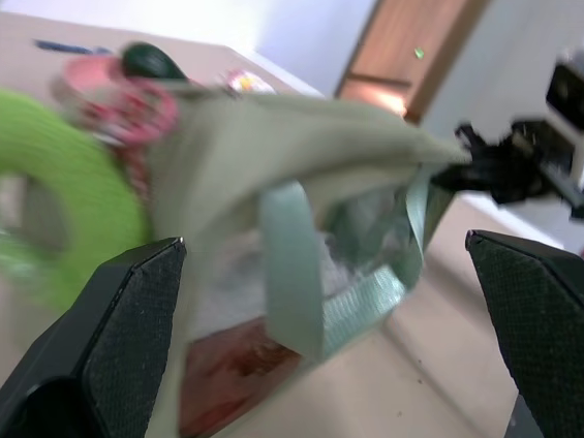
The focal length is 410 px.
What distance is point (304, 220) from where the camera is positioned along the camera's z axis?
0.123 meters

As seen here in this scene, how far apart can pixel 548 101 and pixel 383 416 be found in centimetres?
24.1

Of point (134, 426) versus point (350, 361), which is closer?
point (134, 426)

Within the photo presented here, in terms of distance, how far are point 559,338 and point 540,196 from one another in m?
0.272

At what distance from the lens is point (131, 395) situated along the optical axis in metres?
0.069

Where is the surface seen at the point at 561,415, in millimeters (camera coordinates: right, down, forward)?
(46, 33, 67)

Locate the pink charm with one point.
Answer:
(130,108)

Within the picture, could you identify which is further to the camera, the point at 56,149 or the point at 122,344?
the point at 56,149

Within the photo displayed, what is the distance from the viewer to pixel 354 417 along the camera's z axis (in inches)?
9.67

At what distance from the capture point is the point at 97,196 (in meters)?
0.117

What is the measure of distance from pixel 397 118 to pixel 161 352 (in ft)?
0.484

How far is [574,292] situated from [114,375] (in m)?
0.076

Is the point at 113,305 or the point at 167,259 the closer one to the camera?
the point at 113,305

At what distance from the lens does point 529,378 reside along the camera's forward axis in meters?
0.076

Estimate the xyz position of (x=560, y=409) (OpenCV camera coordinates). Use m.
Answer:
(0.046, 0.032, 0.067)

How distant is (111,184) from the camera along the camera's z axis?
0.389 ft

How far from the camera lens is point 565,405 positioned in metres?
0.066

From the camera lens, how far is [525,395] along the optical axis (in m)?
0.077
